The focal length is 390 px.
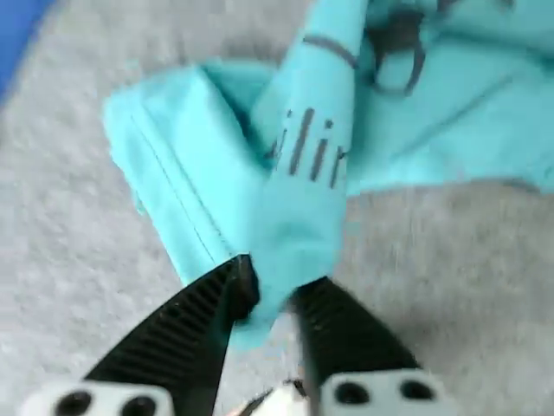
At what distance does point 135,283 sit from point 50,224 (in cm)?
5.6

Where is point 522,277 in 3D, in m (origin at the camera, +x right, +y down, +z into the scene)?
(0.144, 0.042, 0.223)

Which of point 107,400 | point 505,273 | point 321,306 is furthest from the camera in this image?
point 505,273

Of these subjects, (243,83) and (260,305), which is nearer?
(260,305)

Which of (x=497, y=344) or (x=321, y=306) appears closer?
(x=321, y=306)

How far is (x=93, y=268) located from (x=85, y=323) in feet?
0.135

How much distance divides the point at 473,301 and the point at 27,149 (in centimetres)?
25.4

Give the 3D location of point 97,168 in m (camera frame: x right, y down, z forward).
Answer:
(-0.085, -0.017, 0.199)

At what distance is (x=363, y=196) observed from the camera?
0.668ft

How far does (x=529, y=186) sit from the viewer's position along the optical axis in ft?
0.658

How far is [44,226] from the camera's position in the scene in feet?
0.700

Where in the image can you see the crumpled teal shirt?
(303, 173)

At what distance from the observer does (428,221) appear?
20.9cm

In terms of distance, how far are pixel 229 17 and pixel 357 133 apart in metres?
0.075

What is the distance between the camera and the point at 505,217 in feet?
0.683

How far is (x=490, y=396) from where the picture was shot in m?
0.258

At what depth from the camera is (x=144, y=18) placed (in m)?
0.173

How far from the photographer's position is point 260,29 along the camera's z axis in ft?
0.570
